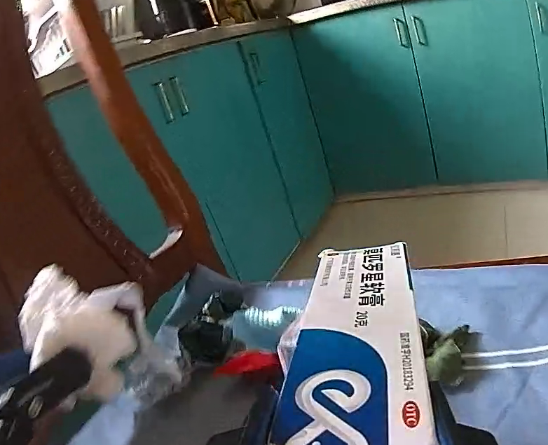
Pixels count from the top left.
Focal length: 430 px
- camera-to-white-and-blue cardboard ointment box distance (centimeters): 10.8
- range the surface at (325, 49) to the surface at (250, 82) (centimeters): 37.9
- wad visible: yes
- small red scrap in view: yes
